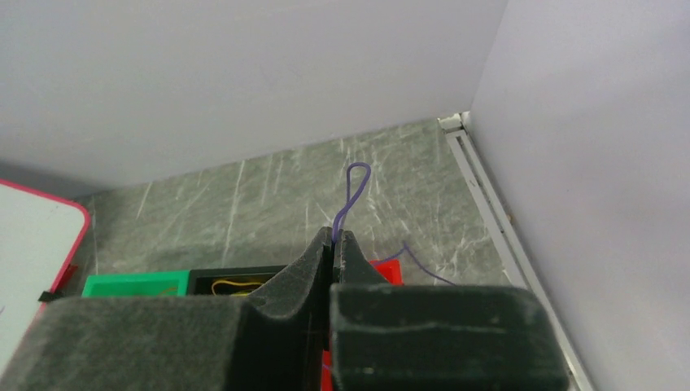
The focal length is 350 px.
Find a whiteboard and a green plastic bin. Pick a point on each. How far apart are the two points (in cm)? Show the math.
Whiteboard: pixel (44, 221), depth: about 45.3 cm
Green plastic bin: pixel (166, 283), depth: about 40.2 cm
Difference across the image: about 19.7 cm
Depth difference = 45.3 - 40.2 = 5.1 cm
Straight-line distance = sqrt(difference across the image^2 + depth difference^2) = sqrt(19.7^2 + 5.1^2) = 20.3 cm
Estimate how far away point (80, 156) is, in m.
0.486
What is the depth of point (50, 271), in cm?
44.7
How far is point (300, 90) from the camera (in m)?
0.476
